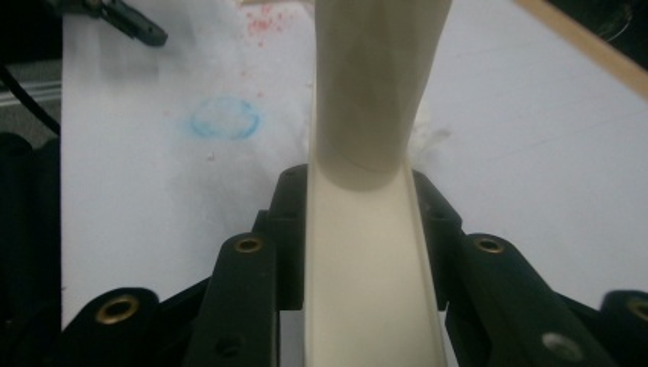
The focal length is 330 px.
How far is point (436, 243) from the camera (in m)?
0.080
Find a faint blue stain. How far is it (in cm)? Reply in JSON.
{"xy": [225, 118], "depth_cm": 24.5}
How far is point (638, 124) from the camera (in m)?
0.302
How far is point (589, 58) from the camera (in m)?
0.361
